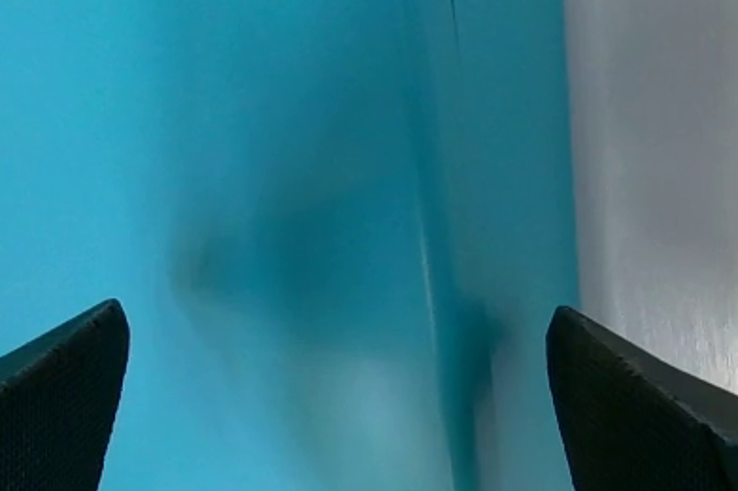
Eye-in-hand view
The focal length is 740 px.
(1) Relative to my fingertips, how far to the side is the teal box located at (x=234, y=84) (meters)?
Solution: 0.019 m left
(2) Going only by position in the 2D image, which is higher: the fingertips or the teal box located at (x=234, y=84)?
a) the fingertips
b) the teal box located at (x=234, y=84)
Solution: b) the teal box located at (x=234, y=84)
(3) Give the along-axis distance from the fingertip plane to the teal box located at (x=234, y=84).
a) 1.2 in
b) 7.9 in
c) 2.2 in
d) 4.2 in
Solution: a) 1.2 in
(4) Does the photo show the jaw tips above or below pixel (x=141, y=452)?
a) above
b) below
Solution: a) above
